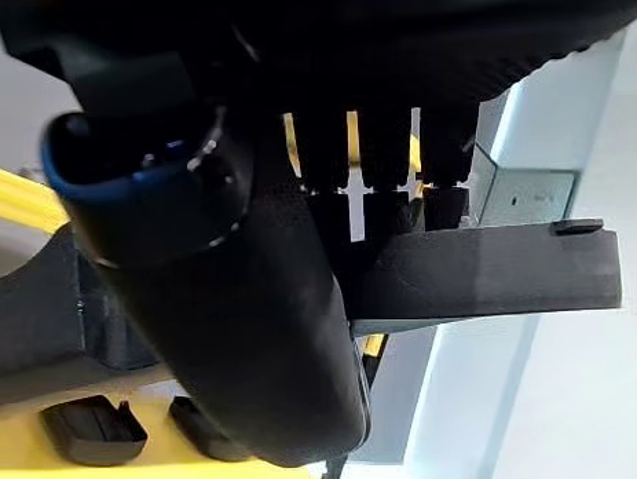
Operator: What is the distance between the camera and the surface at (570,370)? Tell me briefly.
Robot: Its depth is about 1.550 metres.
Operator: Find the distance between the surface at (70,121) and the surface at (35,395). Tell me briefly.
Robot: About 0.073 metres.
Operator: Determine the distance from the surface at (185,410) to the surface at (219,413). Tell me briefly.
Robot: 0.951 metres or so.
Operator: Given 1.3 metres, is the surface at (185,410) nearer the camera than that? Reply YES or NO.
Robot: YES.
